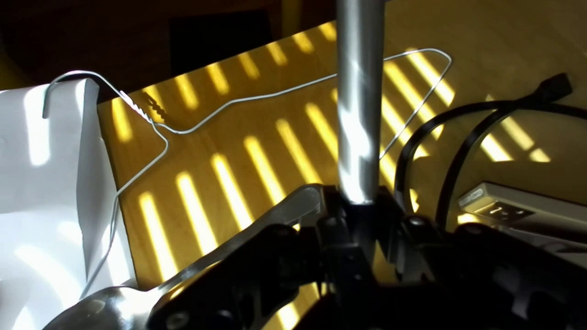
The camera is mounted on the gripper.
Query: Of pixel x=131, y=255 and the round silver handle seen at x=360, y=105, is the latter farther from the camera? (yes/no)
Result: No
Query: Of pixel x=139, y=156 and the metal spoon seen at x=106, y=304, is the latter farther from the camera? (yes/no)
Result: No
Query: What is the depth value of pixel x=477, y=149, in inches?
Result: It's 10.4 inches away.
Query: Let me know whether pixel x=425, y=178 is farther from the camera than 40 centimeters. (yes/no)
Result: No
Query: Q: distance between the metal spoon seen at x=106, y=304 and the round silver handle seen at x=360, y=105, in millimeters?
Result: Somewhere around 185 millimeters.
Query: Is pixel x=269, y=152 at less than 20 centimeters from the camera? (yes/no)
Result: No
